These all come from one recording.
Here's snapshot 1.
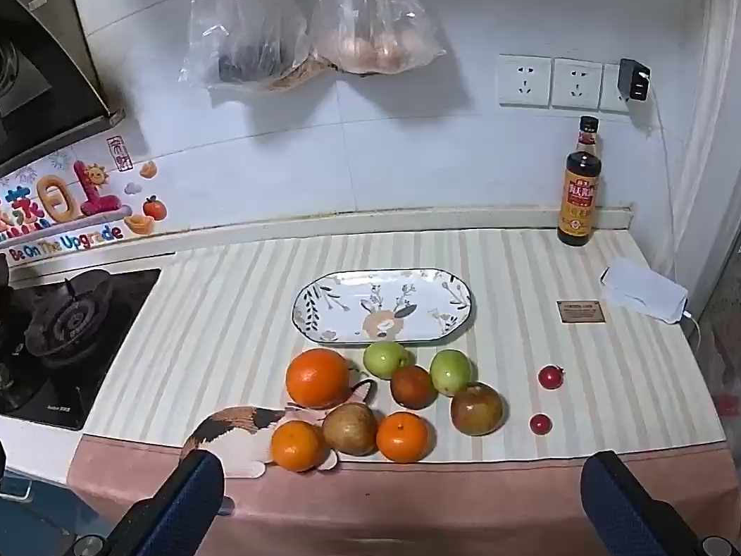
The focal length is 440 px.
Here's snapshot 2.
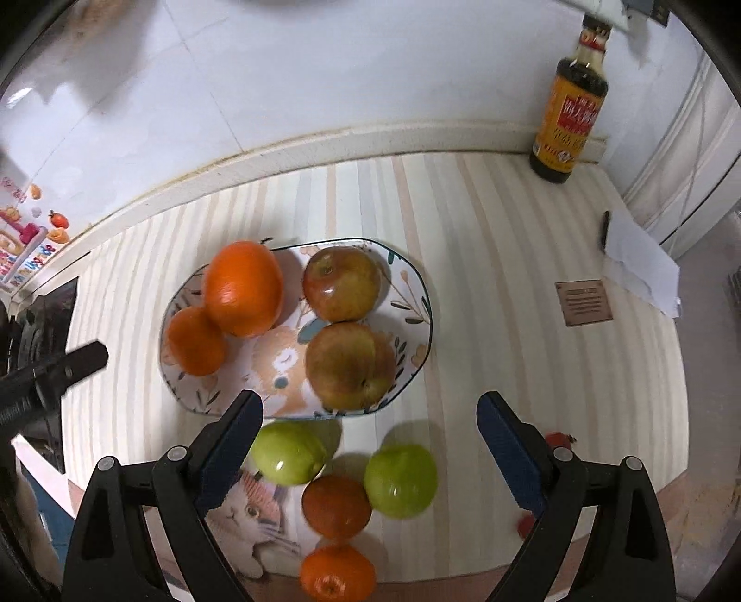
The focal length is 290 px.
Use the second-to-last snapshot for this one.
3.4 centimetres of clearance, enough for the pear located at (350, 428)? No
